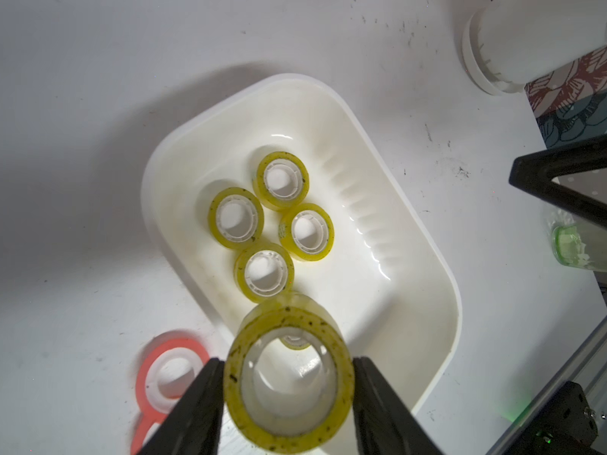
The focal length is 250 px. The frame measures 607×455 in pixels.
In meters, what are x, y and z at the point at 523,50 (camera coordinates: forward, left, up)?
(0.308, -0.256, 0.194)

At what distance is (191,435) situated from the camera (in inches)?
2.50

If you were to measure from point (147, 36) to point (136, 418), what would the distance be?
28.8 cm

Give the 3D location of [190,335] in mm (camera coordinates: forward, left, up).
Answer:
(201, 91, -81)

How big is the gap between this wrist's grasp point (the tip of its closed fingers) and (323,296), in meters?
0.150

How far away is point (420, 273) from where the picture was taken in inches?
9.28

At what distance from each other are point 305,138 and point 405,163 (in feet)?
0.426

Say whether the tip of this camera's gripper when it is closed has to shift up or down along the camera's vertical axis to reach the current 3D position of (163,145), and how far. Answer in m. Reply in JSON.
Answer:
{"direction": "up", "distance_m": 0.095}

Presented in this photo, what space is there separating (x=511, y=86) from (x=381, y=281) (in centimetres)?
31.9

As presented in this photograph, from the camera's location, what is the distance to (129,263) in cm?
19.1

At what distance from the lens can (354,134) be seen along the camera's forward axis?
20.5cm

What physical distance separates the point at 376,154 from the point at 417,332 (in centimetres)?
15.5

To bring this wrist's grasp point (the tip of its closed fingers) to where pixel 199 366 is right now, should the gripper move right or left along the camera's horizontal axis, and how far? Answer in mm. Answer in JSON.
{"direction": "left", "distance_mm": 75}

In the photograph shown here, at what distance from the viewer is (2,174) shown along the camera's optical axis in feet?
0.551

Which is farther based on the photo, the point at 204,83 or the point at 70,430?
the point at 204,83

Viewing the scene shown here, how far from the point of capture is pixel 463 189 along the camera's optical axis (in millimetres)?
330

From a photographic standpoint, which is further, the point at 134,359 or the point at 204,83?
the point at 204,83

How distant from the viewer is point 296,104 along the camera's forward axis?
0.210 meters

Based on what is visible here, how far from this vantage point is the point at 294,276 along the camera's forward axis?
21.9 cm

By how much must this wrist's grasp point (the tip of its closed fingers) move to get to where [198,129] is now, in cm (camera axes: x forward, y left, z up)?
(6.3, 6.3, 10.8)

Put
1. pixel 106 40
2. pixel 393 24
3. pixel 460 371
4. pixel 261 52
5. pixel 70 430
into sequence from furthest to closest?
pixel 393 24
pixel 460 371
pixel 261 52
pixel 106 40
pixel 70 430

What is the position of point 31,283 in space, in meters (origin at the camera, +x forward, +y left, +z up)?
(0.168, 0.190, -0.036)

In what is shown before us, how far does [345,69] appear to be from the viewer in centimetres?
28.5

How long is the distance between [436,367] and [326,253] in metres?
0.118

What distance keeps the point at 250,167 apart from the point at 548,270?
1.397ft

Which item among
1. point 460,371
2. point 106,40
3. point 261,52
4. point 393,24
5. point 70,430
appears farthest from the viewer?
point 393,24
